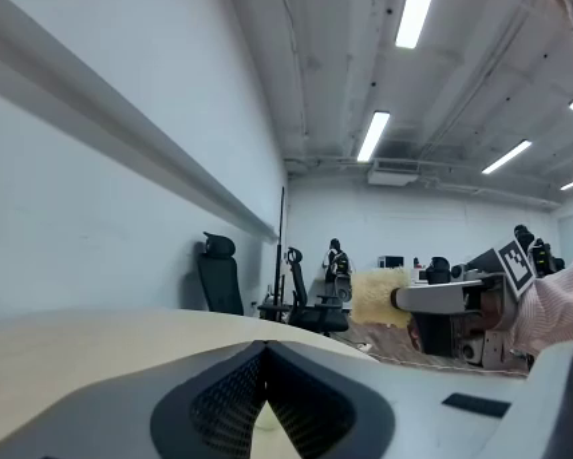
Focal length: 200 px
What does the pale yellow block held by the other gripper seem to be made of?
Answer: It seems to be made of soft, porous sponge or foam.
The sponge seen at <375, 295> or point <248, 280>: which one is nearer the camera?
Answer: sponge seen at <375, 295>
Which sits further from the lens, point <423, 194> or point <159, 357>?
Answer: point <423, 194>
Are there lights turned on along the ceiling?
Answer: Yes, several long lights on the ceiling are turned on.
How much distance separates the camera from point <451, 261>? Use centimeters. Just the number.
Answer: 371
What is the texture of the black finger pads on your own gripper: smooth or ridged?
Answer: Ridged
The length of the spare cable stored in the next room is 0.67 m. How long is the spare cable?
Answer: The spare cable is 0.67 m long.
